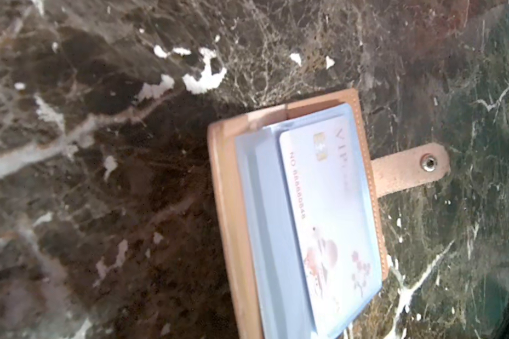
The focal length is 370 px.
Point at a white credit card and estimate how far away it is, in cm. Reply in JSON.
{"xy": [317, 148], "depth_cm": 16.4}
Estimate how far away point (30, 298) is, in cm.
9.6
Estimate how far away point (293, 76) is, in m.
0.176
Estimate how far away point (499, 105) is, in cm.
44.2
